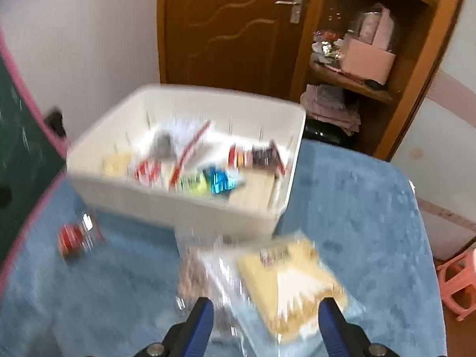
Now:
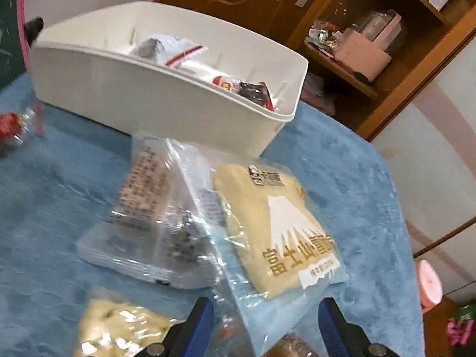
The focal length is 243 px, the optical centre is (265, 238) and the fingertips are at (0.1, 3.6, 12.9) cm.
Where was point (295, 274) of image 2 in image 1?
[297, 330]
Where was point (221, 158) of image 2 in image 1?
[238, 253]
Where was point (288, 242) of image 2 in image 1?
[292, 306]
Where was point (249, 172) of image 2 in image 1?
[261, 258]
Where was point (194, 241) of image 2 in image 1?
[228, 317]
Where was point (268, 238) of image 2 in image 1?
[275, 309]
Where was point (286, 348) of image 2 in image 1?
out of view
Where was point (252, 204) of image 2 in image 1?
[263, 286]
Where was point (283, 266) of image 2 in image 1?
[287, 327]
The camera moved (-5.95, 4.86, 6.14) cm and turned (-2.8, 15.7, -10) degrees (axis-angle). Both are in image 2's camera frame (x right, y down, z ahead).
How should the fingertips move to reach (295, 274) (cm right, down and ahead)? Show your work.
Same point in image 1: (297, 330)
Lens distortion: small
Without the rotation = (297, 330) rotated by (2.8, -15.7, 10) degrees = (215, 316)
Parallax in x = 215 - 295 = -80 px
Pixels from centre = 215 - 265 = -50 px
Depth = (focal length · move right - pixels from centre · move ahead) / parallax = (243 · (-5.95) - (-50) · 6.14) / (-80) = (-1445.85 - (-307)) / (-80) = -1138.85 / (-80) = 14.2 cm
Right of the camera = (x - centre x) · depth / focal length = (295 - 265) · 14.2 / 243 = 1.8 cm
Down from the camera = (y - centre y) · depth / focal length = (274 - 238) · 14.2 / 243 = 2.1 cm
Offset = (right, down, depth) - fingertips = (1.8, 2.1, 14.2) - (0.1, 3.6, 12.9) = (1.7, -1.5, 1.3) cm
Between the fingers? no
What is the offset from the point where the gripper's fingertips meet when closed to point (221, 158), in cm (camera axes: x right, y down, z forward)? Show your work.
Same point in image 1: (238, 253)
Lens distortion: small
Without the rotation = (238, 253) rotated by (2.8, -15.7, 10) degrees = (166, 230)
Parallax in y = 230 - 158 = 72 px
Pixels from centre = 230 - 238 = -8 px
Depth = (focal length · move down - pixels from centre · move ahead) / parallax = (243 · 4.86 - (-8) · 6.14) / 72 = (1180.98 - (-49.12)) / 72 = 1230.1 / 72 = 17.1 cm
Right of the camera ≈ -3.2 cm
Down from the camera ≈ -5.9 cm
Offset = (right, down, depth) - fingertips = (-3.2, -5.9, 17.1) - (0.1, 3.6, 12.9) = (-3.3, -9.5, 4.2) cm
Between the fingers? no
